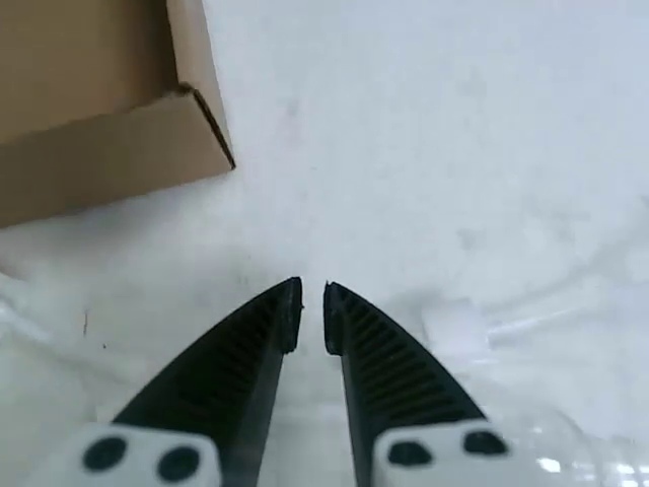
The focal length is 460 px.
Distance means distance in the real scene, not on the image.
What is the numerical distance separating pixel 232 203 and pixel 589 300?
145 millimetres

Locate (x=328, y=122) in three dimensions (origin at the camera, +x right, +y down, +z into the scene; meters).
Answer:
(-0.002, -0.053, 0.201)

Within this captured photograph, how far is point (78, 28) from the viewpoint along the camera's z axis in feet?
0.69

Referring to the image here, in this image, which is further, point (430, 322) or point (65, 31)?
point (65, 31)

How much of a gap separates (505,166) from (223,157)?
0.12 meters

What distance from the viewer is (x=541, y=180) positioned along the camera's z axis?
193mm

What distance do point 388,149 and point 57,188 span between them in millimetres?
128

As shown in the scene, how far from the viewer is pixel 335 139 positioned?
0.651 feet

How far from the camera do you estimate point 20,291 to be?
0.17 metres

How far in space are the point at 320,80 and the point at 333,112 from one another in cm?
1.8

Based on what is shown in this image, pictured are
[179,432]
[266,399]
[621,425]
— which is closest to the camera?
[179,432]

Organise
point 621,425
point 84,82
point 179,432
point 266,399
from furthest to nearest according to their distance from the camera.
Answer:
point 84,82, point 621,425, point 266,399, point 179,432

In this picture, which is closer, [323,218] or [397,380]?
[397,380]

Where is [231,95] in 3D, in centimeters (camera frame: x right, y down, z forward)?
(-4.5, -6.6, 20.4)

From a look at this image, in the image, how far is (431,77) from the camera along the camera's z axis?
211mm

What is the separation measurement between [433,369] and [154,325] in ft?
0.37

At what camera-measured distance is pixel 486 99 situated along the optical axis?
8.17 inches

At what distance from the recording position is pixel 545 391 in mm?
163

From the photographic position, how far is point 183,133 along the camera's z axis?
14.8 cm

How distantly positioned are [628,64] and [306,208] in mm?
169

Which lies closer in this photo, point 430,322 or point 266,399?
point 266,399

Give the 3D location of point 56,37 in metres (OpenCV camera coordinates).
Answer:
(-0.127, -0.094, 0.208)

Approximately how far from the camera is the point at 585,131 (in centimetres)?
20.3
